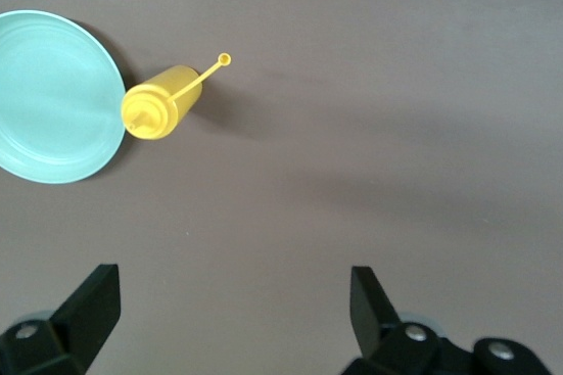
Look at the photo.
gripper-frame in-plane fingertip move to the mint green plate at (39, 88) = 25.1cm to the left, 7.5cm up
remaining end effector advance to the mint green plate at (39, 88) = 30.9cm
